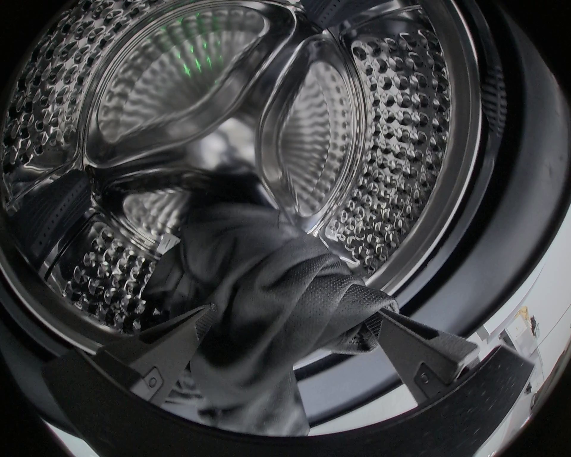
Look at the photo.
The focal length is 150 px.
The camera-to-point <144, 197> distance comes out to 185 mm.
